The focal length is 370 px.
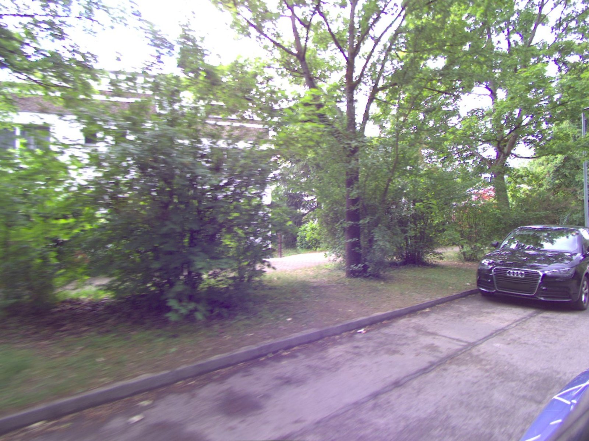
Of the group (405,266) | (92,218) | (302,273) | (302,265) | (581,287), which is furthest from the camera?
(302,265)

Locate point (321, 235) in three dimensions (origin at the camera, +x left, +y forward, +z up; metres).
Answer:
(-0.76, 10.56, -0.41)

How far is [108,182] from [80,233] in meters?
0.77

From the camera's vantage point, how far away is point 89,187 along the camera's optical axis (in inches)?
179

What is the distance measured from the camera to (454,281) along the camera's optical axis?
8.26 metres

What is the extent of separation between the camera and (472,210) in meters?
13.1

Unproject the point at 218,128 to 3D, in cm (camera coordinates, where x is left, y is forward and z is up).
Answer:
(114, 542, 133)

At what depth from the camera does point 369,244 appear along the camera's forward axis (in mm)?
8335

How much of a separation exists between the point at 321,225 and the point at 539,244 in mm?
5145

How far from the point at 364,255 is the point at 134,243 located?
535 cm

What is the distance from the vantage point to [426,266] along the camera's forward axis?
404 inches

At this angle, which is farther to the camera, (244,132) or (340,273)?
(340,273)

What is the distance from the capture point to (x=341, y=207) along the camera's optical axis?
8.89 meters

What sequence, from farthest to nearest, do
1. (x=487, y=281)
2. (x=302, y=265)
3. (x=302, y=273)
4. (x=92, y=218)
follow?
(x=302, y=265) → (x=302, y=273) → (x=487, y=281) → (x=92, y=218)

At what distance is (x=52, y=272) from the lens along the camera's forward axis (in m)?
5.20

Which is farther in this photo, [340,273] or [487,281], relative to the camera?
[340,273]

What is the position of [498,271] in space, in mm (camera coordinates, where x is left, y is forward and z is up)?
(-3783, 7065, -915)

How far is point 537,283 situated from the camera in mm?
6511

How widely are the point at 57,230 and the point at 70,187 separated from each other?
3.14 ft

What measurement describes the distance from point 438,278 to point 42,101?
8.02 m

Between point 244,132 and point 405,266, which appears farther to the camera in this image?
point 405,266

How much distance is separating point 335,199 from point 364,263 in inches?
115

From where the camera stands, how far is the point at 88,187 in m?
4.48
